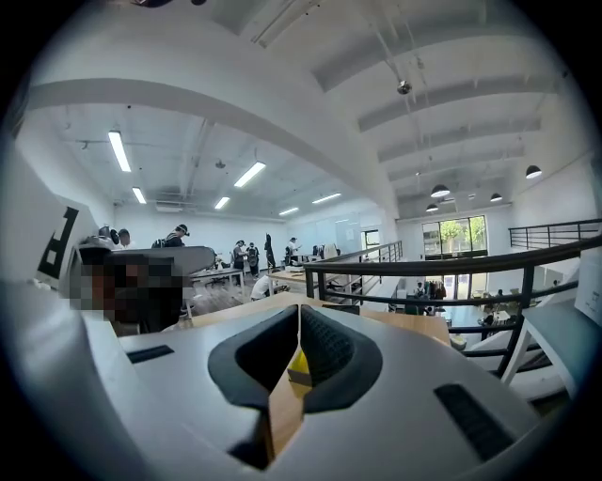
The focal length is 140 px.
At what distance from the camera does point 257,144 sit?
3009 millimetres

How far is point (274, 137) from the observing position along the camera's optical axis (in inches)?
44.64

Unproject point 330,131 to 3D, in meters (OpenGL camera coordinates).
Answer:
(0.404, 1.479, -1.679)

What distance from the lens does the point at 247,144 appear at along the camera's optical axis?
295.8 centimetres

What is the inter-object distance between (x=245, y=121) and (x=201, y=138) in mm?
2449

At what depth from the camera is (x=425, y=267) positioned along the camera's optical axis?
0.614 metres

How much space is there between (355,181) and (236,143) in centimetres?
285.8

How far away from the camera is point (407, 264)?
0.695 meters

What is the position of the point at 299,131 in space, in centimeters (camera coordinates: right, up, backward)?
(-1.8, 105.7, -120.1)

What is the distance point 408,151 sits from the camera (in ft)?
9.926

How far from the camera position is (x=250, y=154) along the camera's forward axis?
3354 mm

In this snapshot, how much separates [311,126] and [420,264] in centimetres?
168.2

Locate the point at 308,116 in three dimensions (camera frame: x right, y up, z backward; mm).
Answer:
(76, 1410, -1333)

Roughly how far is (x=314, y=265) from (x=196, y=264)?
1088mm

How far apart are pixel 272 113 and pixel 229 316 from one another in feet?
5.176

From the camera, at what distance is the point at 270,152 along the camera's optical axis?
134.29 inches

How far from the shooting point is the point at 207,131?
2.098m

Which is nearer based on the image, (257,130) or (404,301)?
(404,301)

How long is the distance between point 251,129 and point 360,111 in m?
2.613
